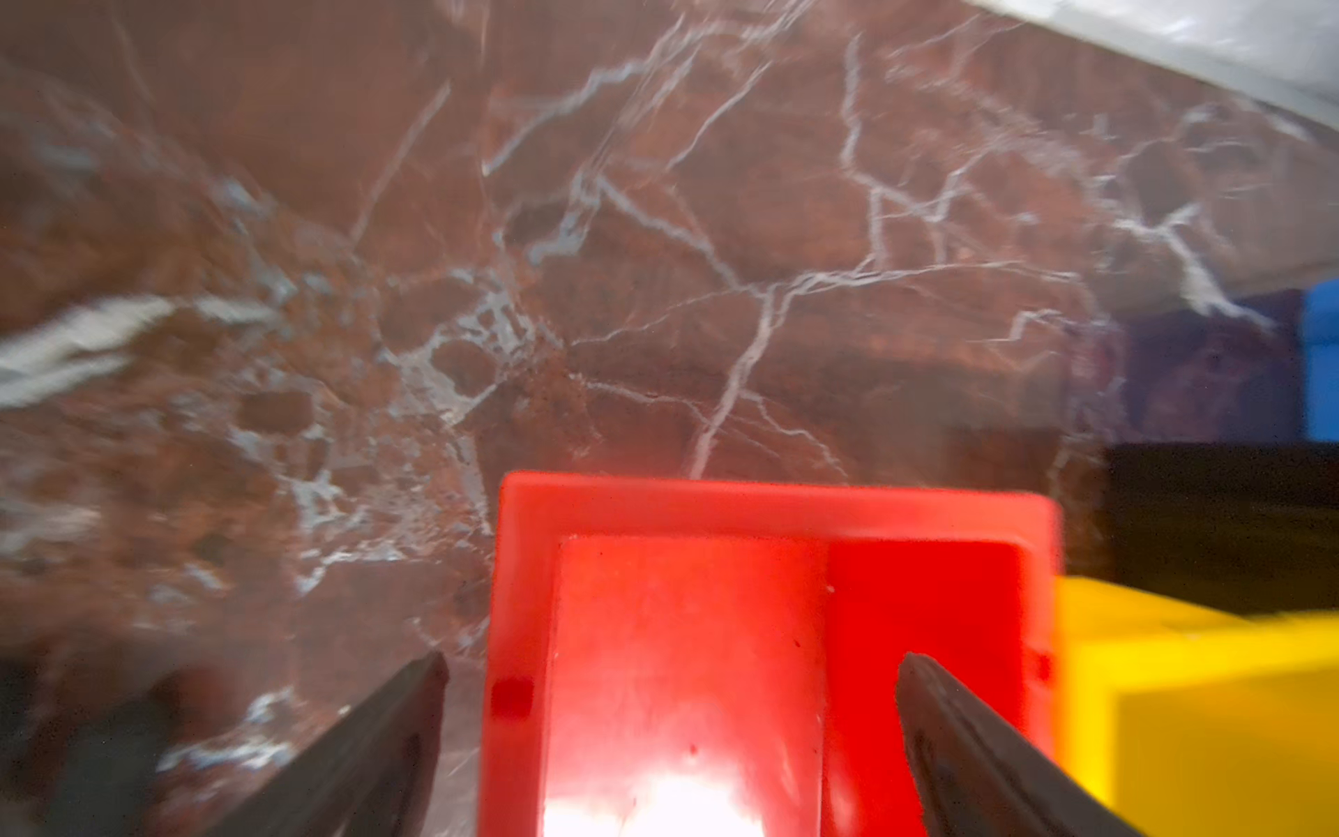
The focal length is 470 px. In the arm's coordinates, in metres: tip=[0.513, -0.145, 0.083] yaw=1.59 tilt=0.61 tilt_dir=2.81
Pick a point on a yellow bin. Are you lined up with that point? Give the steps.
Yellow bin: at (1215, 667)
Going straight down, the gripper lands at: (623, 596)
Error right in the picture ≈ 0.132 m
Error up in the picture ≈ -0.005 m
Picture right, in the arm's axes = (cos(yaw), sin(yaw)) = (cos(1.59), sin(1.59)) = (-0.019, 1.000)
Picture up, in the arm's axes = (-sin(yaw), cos(yaw)) = (-1.000, -0.019)
Move = error right × picture right + error up × picture up = 0.132 × (-0.019, 1.000) + (-0.005) × (-1.000, -0.019) = (0.002, 0.132) m
Target = tip + move = (0.513, -0.145) + (0.002, 0.132) = (0.515, -0.013) m
Distance to move = √(0.002² + 0.132²) = 0.132 m
Lined up (within 0.02 m)? 0.132 ≥ 0.02, so no
